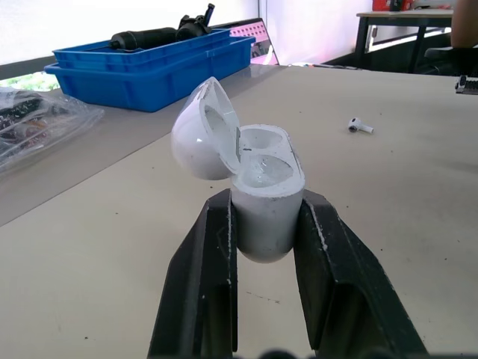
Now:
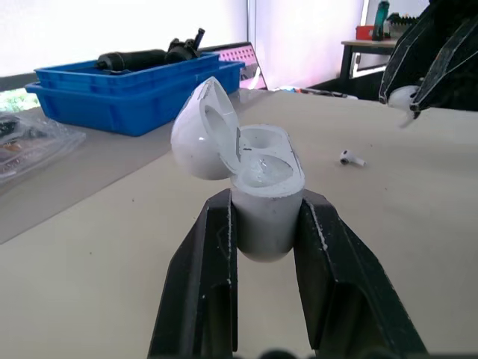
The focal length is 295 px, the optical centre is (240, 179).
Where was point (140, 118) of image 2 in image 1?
[154, 94]
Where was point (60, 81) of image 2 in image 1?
[77, 61]
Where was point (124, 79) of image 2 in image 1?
[137, 56]
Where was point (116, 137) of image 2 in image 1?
[133, 113]
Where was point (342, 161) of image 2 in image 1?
[350, 128]
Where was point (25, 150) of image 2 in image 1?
[50, 125]
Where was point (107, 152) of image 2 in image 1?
[124, 126]
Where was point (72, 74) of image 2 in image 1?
[88, 53]
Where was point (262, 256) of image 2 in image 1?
on the gripper
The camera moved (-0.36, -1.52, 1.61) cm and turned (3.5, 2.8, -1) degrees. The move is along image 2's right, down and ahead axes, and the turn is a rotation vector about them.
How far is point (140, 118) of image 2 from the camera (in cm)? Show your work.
In image 1: (154, 94)
Lens distortion: small
Corrected for the turn = (154, 94) rotated by (-3.5, -2.8, 1) degrees = (141, 110)
Parallax in y = 110 − 118 = -8 px, too small to triangulate
Estimated depth ≈ 40.9 cm
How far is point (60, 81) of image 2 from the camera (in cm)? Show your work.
In image 1: (77, 61)
Lens distortion: small
Corrected for the turn = (77, 61) rotated by (-3.5, -2.8, 1) degrees = (64, 75)
Parallax in y = 75 − 81 = -6 px, too small to triangulate
Estimated depth ≈ 43.3 cm
